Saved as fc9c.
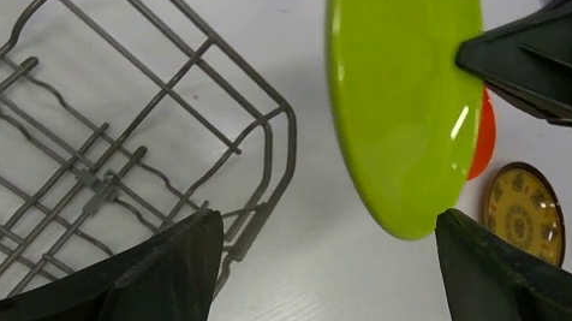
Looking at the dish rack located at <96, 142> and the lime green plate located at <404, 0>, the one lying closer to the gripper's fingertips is the lime green plate.
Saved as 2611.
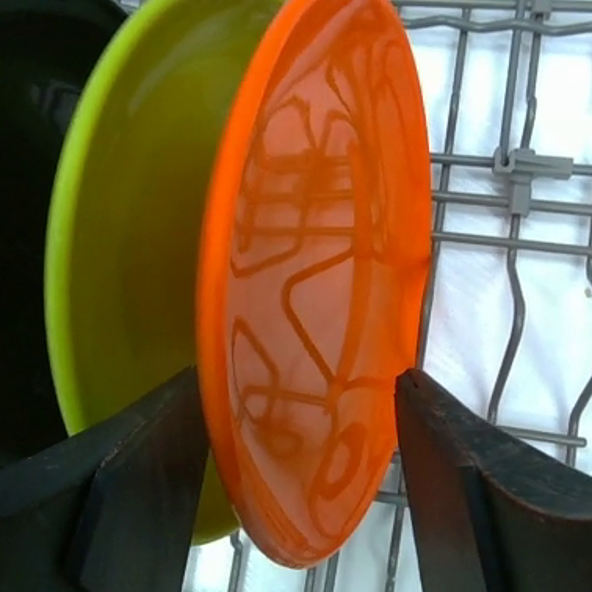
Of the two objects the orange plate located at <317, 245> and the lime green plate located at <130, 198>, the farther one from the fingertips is the lime green plate.
